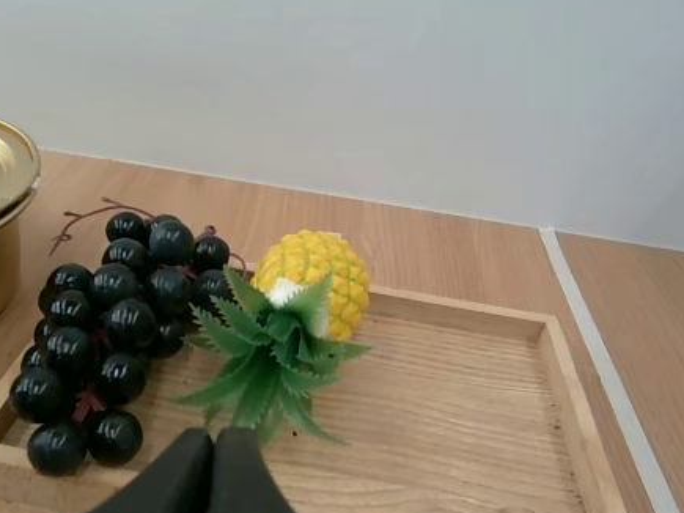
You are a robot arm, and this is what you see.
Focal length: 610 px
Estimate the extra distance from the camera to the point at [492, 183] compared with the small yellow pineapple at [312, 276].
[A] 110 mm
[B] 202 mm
B
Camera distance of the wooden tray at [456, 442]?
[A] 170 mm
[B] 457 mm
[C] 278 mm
C
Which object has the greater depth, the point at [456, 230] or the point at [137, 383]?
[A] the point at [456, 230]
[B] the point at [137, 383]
A
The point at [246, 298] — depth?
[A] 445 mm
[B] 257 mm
B
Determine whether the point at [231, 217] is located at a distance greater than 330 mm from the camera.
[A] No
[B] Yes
B
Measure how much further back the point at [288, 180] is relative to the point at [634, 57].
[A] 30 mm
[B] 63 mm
B
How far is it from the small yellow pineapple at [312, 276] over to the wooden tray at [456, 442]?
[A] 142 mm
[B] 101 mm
B
